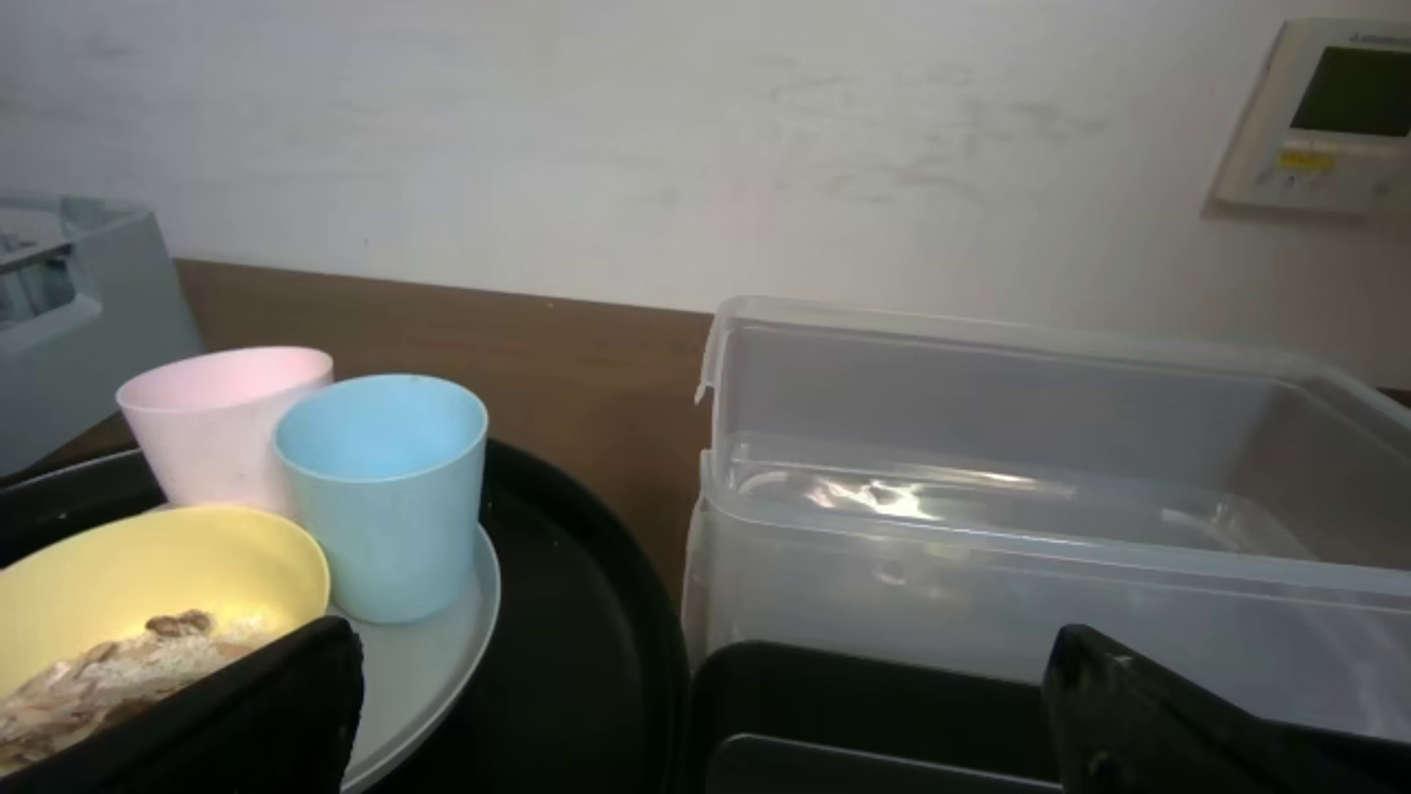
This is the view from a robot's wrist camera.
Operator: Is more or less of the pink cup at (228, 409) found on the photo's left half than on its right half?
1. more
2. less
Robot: 1
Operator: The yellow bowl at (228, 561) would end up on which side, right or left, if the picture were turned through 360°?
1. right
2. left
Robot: 2
